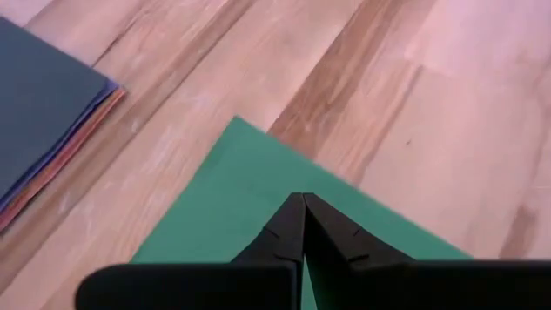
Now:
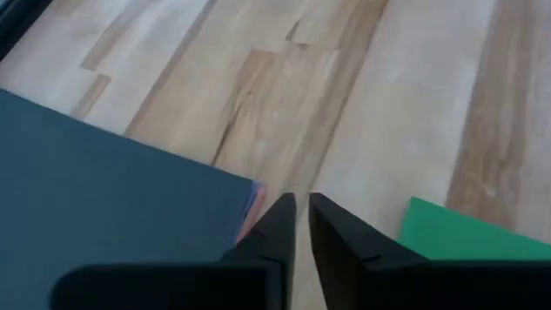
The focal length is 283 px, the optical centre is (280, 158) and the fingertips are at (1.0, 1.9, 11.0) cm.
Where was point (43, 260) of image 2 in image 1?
out of view
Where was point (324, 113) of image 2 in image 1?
[201, 42]
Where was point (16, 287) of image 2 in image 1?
out of view
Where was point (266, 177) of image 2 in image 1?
[134, 84]
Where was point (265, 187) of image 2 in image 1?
[127, 91]
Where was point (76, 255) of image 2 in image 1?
out of view
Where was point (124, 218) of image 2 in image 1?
out of view
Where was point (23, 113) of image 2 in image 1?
out of view
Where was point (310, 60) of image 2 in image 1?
out of view
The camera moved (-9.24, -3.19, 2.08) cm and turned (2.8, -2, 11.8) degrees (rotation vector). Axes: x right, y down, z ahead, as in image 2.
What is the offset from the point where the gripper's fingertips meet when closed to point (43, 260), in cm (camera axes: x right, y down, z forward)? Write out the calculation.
Same point in image 1: out of view, so can't triangulate
Estimated depth ≈ 17.4 cm
Right of the camera ≈ -14.7 cm
Down from the camera ≈ 6.4 cm
Offset = (right, down, depth) − fingertips = (-14.7, 6.4, 17.4) − (1.0, 1.9, 11.0) = (-15.7, 4.5, 6.4) cm
Would closing now pinch that exact spot? no
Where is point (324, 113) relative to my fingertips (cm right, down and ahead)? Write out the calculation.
Same point in image 1: (201, 42)
Lens distortion: small
Without the rotation = (201, 42) rotated by (-2.8, 2, -11.8) degrees = (193, 76)
Disparity in x = 193 − 324 = -131 px
Pixels from centre = 193 − 280 = -87 px
Depth = (focal length × move right − pixels from centre × move ahead) ÷ disparity = (283 × (-9.24) − (-87) × 2.08) ÷ (-131) = (-2614.92 − (-180.96)) ÷ (-131) = -2433.96 ÷ (-131) = 18.6 cm
Right of the camera = (x − centre x) × depth ÷ focal length = (324 − 280) × 18.6 ÷ 283 = 2.9 cm
Down from the camera = (y − centre y) × depth ÷ focal length = (113 − 158) × 18.6 ÷ 283 = -3.0 cm
Offset = (right, down, depth) − fingertips = (2.9, -3.0, 18.6) − (1.0, 1.9, 11.0) = (1.9, -4.9, 7.6) cm
Would closing now pinch that exact spot? no
